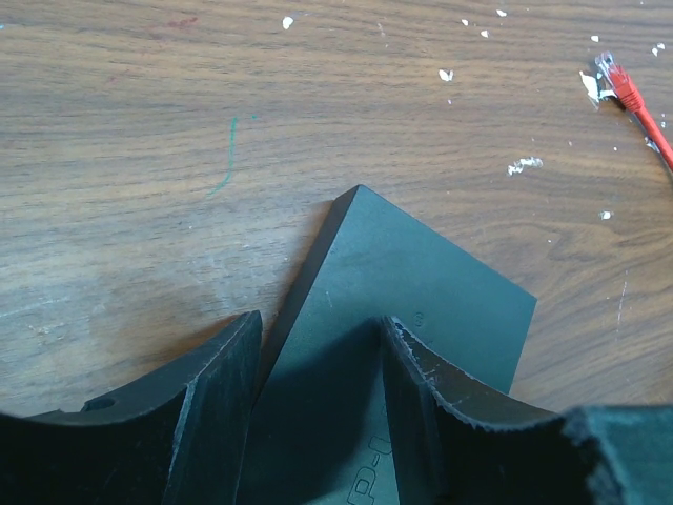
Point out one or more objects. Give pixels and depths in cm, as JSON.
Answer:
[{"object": "box", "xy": [411, 283], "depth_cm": 15.6}]

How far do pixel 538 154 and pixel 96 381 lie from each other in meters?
0.238

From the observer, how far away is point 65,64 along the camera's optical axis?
144 millimetres

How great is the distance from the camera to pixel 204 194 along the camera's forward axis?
15.7 centimetres

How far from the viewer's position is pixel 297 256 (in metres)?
0.169

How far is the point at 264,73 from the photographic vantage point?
17.3 cm

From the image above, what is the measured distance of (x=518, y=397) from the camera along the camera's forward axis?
206 millimetres

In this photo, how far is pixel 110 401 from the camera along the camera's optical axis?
0.242ft

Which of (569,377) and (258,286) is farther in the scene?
(569,377)

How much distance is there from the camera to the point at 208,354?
0.334 ft

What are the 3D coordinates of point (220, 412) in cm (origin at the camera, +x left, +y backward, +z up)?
(2.9, -9.5, -3.7)

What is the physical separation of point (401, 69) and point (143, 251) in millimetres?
145

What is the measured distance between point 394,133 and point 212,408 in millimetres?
149

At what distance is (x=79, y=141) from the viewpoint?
14.3cm

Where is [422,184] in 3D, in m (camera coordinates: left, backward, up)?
(-0.038, -0.197, 0.034)

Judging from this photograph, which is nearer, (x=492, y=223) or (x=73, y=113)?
(x=73, y=113)

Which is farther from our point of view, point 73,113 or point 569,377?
point 569,377

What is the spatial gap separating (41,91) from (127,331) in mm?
88
